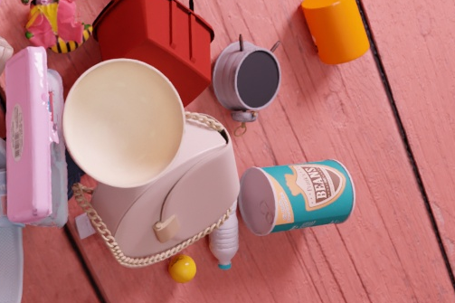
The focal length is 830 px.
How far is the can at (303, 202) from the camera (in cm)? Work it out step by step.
Edge pixels: (238, 203), (354, 192)
Real span ≈ 17.5 cm
Apparent span = √((354 − 238)² + (203 − 192)²) = 117 px
Depth = focal length × real span ÷ apparent span = 830 × 17.5 ÷ 117 = 124.1 cm
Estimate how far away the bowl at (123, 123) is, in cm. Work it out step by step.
Edge pixels: (123, 58), (123, 188)
Real span ≈ 15.6 cm
Apparent span = 188 − 58 = 130 px
Depth = focal length × real span ÷ apparent span = 830 × 15.6 ÷ 130 = 99.6 cm
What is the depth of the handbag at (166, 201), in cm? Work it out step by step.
Edge pixels: (72, 189), (239, 189)
Real span ≈ 22.3 cm
Apparent span = 239 − 72 = 167 px
Depth = focal length × real span ÷ apparent span = 830 × 22.3 ÷ 167 = 110.8 cm
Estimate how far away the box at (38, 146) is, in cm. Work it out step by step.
Edge pixels: (32, 45), (36, 224)
Real span ≈ 21.3 cm
Apparent span = √((36 − 32)² + (224 − 45)²) = 179 px
Depth = focal length × real span ÷ apparent span = 830 × 21.3 ÷ 179 = 98.8 cm
